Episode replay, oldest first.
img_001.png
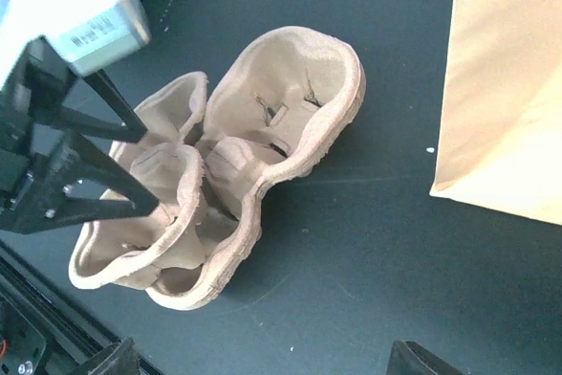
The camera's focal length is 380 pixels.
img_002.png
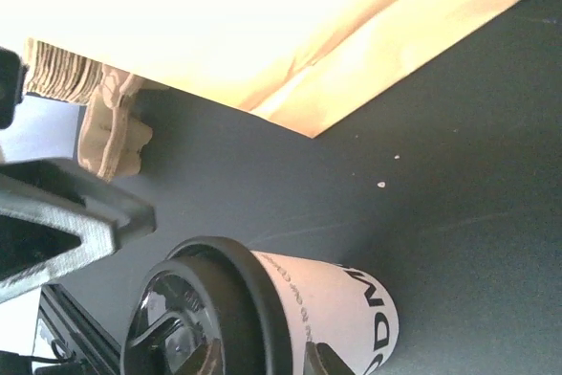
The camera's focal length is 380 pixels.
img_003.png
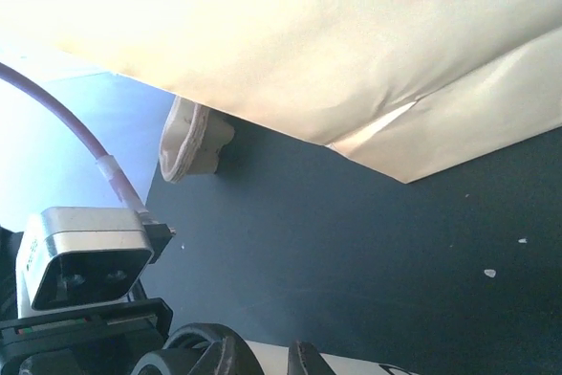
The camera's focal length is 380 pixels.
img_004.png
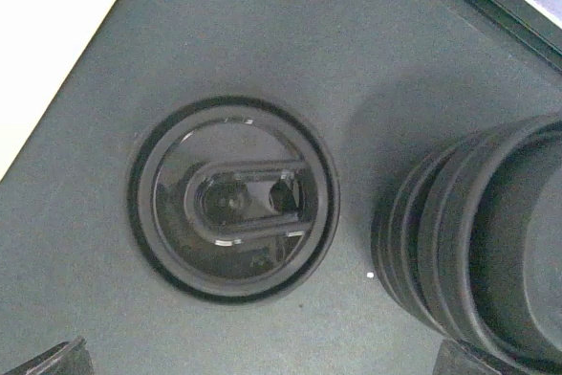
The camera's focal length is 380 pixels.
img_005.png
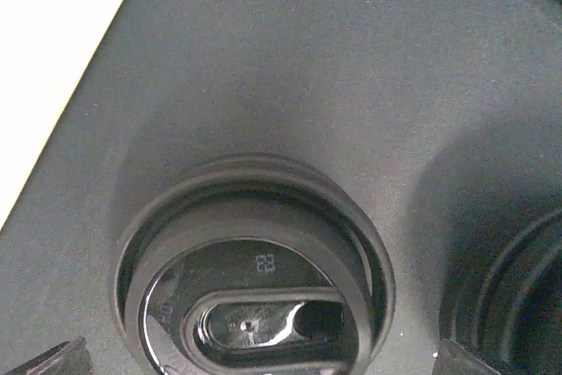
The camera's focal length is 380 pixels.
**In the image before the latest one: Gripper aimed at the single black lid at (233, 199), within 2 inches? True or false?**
true

